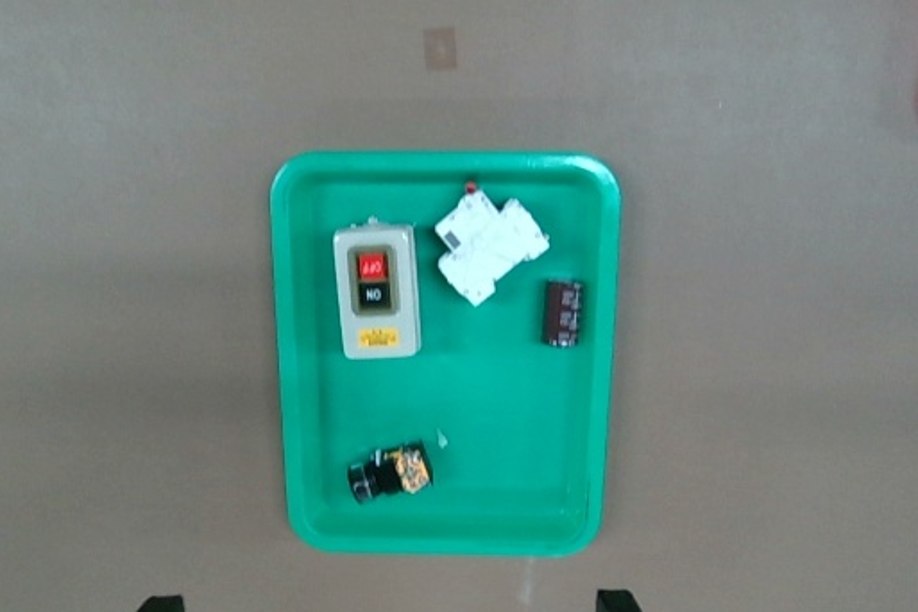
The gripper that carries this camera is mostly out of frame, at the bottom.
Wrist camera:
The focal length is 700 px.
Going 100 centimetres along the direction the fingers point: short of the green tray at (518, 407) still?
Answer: nope
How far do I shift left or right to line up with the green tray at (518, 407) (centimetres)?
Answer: 7.7 right
